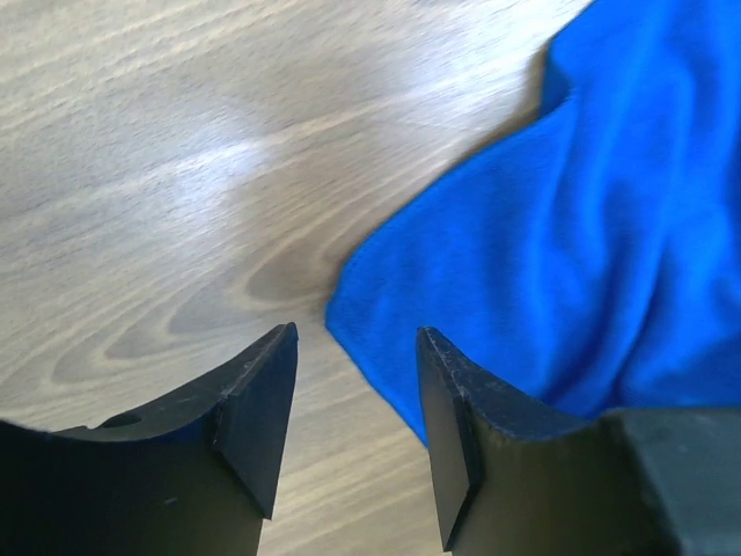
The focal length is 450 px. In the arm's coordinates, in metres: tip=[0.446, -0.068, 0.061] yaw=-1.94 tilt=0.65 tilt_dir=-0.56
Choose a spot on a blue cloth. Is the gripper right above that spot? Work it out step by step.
Blue cloth: at (572, 255)
Spot straight below the gripper: (345, 298)
Offset right in the picture ~ 0.101 m
Offset up in the picture ~ 0.014 m
Picture right, in the arm's axes = (cos(yaw), sin(yaw)) = (cos(-1.94), sin(-1.94)) = (-0.361, -0.933)
Picture up, in the arm's axes = (-sin(yaw), cos(yaw)) = (0.933, -0.361)
Move = offset right * picture right + offset up * picture up = 0.101 * (-0.361, -0.933) + 0.014 * (0.933, -0.361) = (-0.023, -0.099) m
Target = tip + move = (0.446, -0.068) + (-0.023, -0.099) = (0.423, -0.167) m
Length of the move = sqrt((-0.023)**2 + (-0.099)**2) = 0.102 m
Lined up (within 0.02 m)? 0.102 >= 0.02, so no
